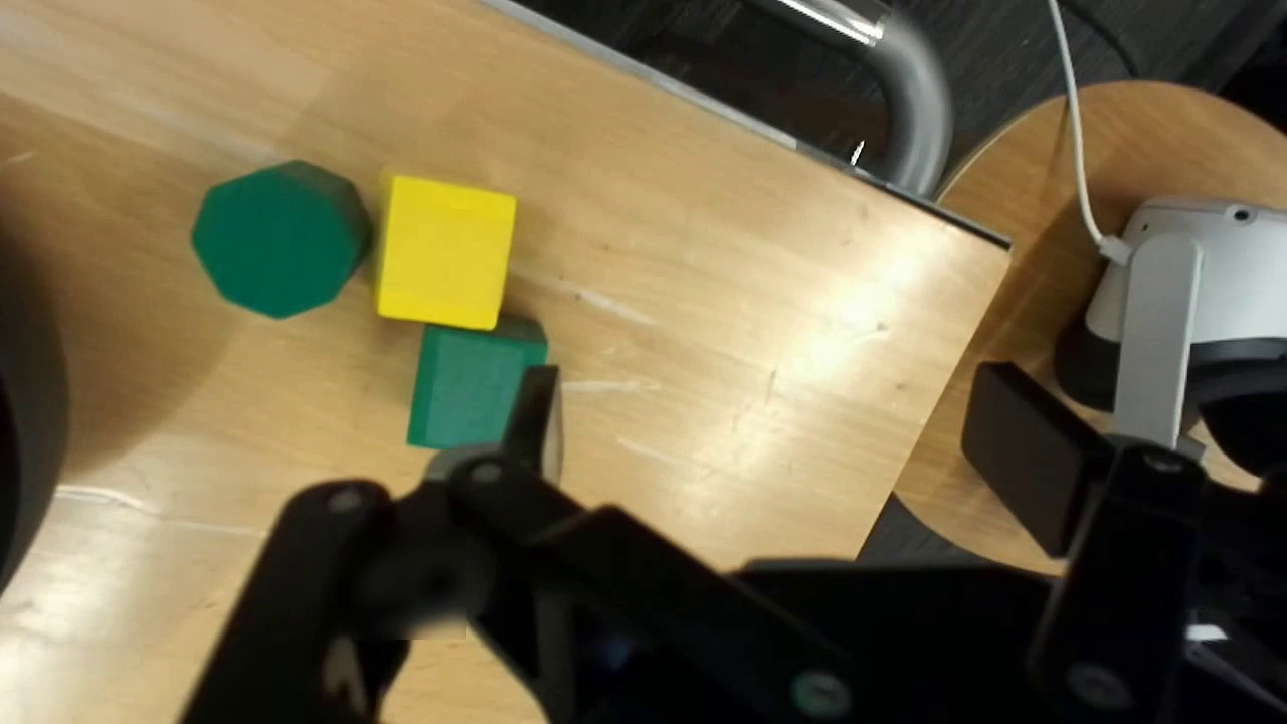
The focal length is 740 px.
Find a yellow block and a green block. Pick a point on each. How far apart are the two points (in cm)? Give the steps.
Yellow block: pixel (448, 222), depth ≈ 20.4 cm
Green block: pixel (476, 363), depth ≈ 22.5 cm
Offset in the image plane ≈ 3.9 cm
Depth offset = 22.5 − 20.4 = 2.1 cm
Total distance = √(offset in the image plane² + depth offset²) = √(3.9² + 2.1²) = 4.4 cm
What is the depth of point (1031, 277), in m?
0.425
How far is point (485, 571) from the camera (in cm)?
11.5
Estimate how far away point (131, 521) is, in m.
0.246
